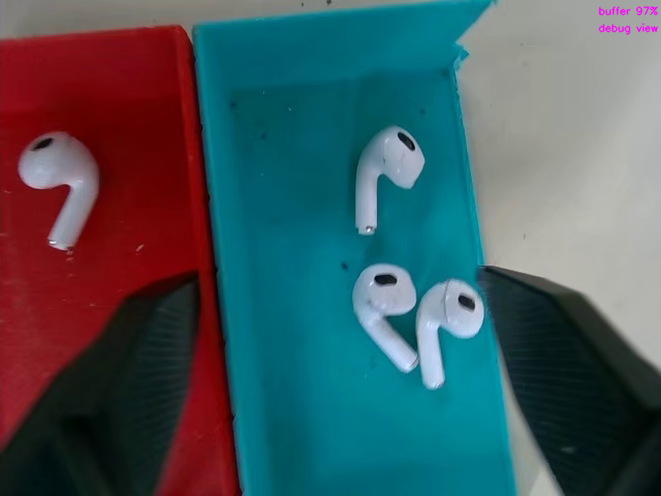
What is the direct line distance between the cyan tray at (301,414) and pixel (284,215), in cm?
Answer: 7.1 cm
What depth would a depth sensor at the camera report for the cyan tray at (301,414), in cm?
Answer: 14.3 cm
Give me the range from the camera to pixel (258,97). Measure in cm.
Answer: 14.2 cm
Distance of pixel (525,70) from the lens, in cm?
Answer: 15.7 cm
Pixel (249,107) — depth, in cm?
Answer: 14.1 cm
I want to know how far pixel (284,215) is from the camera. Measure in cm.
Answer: 14.3 cm
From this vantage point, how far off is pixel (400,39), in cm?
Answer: 12.6 cm
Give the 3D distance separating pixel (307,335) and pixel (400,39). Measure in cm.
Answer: 10.2 cm
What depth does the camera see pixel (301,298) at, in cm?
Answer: 14.3 cm
